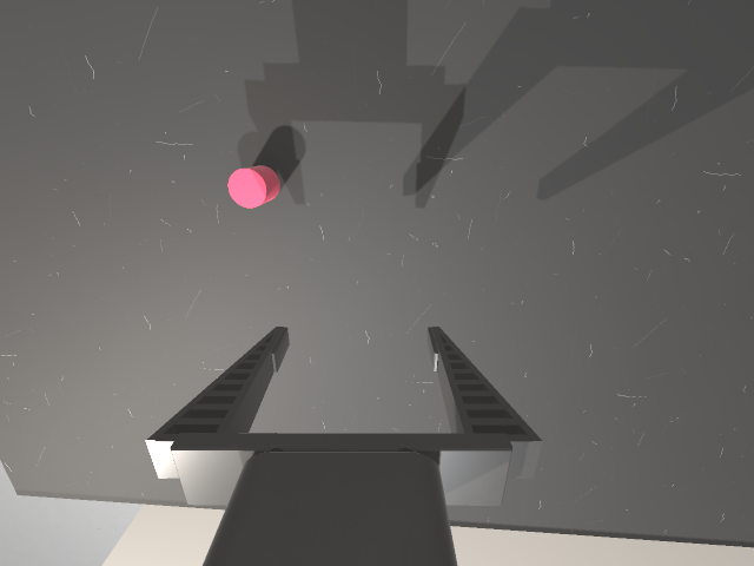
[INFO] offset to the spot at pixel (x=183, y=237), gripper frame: 11.9 cm to the left / 2.7 cm up / 7.9 cm forward.
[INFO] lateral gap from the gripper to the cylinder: 5.8 cm to the left.
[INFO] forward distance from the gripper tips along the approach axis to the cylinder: 5.2 cm.
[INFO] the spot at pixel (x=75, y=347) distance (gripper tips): 24.3 cm.
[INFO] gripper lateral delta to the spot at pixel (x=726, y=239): 22.7 cm to the right.
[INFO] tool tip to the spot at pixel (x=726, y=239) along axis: 6.7 cm.
